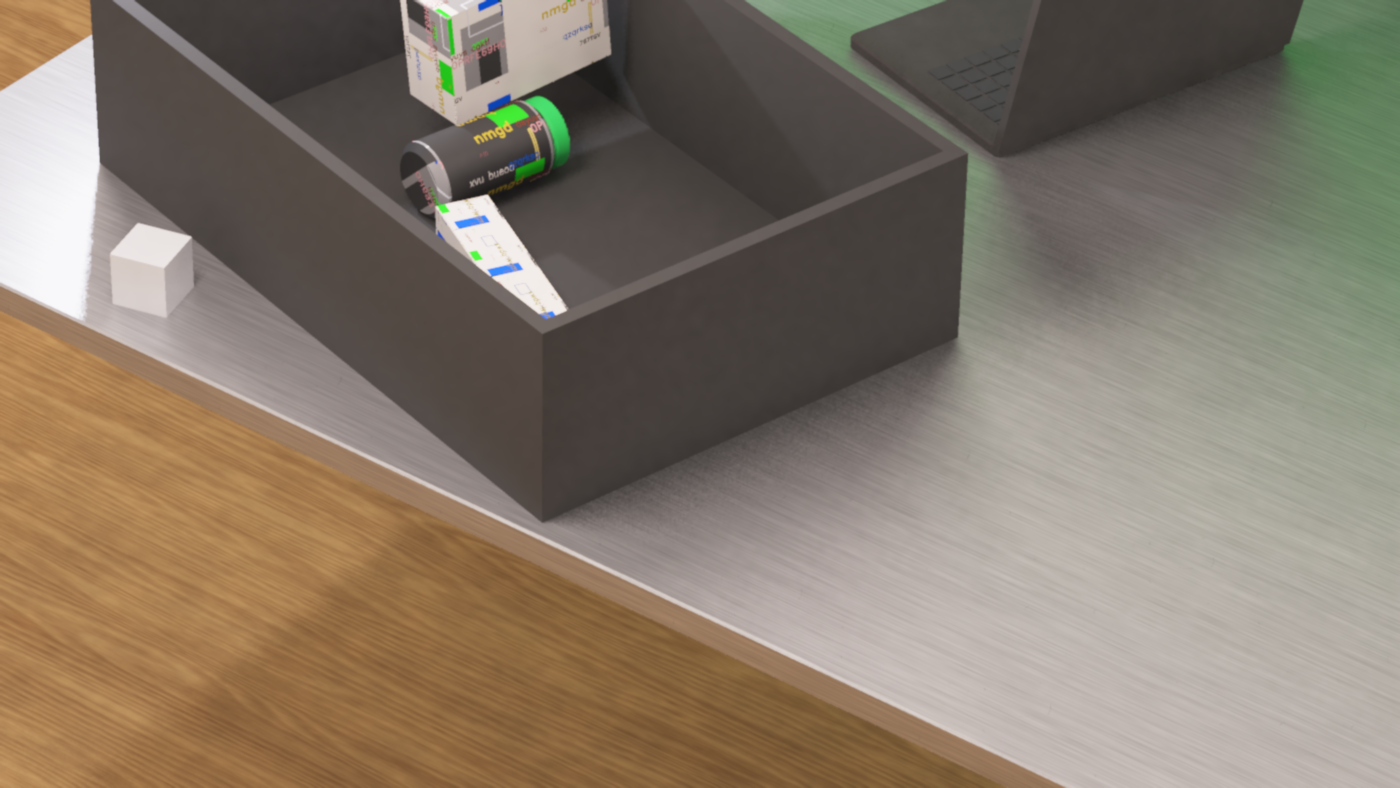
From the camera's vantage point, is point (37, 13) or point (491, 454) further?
point (37, 13)

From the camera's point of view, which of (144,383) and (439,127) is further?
(144,383)

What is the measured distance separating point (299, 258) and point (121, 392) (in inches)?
49.16

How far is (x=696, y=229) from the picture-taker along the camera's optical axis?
169.38 inches

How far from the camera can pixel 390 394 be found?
13.484 feet

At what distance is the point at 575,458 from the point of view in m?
3.98

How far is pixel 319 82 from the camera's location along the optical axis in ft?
14.64

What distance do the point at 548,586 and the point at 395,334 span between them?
1082mm

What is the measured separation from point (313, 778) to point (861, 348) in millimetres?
975

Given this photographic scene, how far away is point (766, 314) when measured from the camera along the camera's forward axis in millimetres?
4036

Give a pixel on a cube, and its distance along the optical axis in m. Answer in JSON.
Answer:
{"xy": [152, 270], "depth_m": 4.174}

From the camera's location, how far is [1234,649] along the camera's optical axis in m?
3.88

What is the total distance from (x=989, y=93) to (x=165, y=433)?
1181 millimetres

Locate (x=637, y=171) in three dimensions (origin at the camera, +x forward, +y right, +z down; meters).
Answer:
(4.369, -0.050, -0.179)

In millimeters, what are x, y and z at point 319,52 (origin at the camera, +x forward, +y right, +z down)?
(4447, -312, -280)

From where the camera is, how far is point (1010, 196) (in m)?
4.35

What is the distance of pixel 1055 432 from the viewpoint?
4.09 m

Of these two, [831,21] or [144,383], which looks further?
[144,383]
